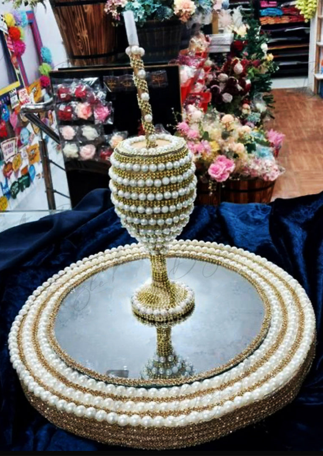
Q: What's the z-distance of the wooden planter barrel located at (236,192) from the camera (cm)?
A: 240.3 cm.
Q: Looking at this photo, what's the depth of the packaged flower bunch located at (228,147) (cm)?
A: 225.0 cm.
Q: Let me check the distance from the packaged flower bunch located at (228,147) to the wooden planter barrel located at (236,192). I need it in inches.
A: 8.1 in.
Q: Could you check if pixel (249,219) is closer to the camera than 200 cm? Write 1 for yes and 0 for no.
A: 1
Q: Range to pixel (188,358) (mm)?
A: 1233 mm.
